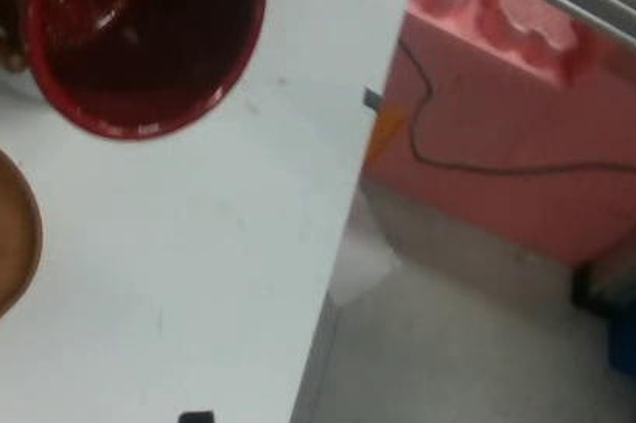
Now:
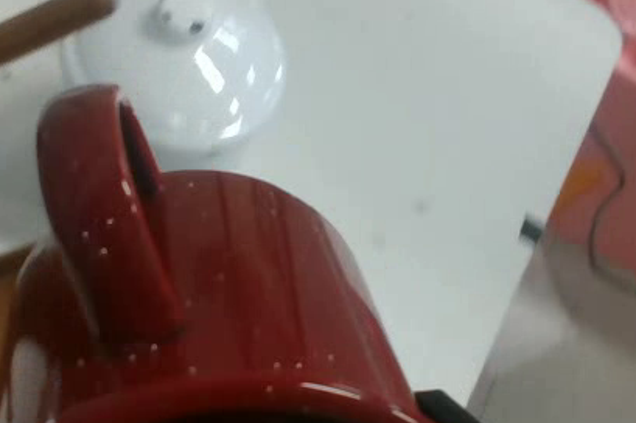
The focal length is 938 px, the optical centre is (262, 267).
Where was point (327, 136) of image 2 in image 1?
hidden
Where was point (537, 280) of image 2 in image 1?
[363, 218]
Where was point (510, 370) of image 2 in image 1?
[352, 297]
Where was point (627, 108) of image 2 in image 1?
[421, 49]
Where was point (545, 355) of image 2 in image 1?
[379, 281]
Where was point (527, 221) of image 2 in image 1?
[367, 92]
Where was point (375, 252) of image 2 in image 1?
[252, 116]
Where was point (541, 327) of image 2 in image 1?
[373, 257]
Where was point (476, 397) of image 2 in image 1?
[326, 322]
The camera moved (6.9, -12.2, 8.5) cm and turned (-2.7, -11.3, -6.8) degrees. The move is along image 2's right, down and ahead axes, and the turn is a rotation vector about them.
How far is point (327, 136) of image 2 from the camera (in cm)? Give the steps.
In image 1: hidden, so can't triangulate
Depth ≈ 58.6 cm
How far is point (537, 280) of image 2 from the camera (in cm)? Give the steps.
In image 1: (363, 218)
Lens distortion: small
Without the rotation = (363, 218) rotated by (2.7, 11.3, 6.8) degrees = (565, 195)
Shift in y = 195 - 280 = -85 px
Pixels from centre = 195 - 267 = -72 px
Depth = (focal length * move down - pixels from centre * move ahead) / shift = (938 * (-12.2) - (-72) * 8.5) / (-85) = (-11443.6 - (-612)) / (-85) = -10831.6 / (-85) = 127.4 cm
